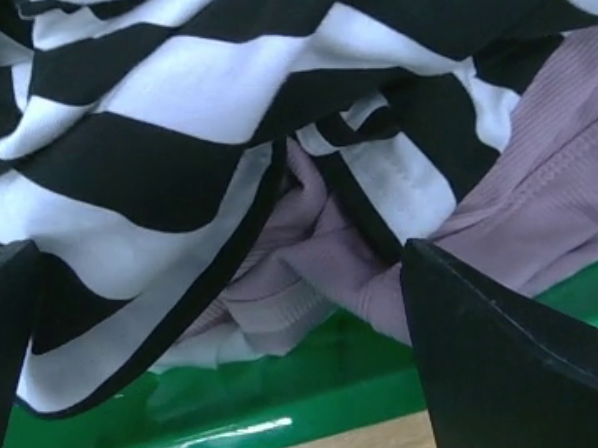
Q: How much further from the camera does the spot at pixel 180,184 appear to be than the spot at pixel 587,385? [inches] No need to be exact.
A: 2 inches.
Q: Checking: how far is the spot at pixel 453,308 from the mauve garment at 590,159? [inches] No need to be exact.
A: 3 inches.
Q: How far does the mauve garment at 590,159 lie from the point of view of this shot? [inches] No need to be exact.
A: 7 inches.
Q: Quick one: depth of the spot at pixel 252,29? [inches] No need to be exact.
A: 5 inches.
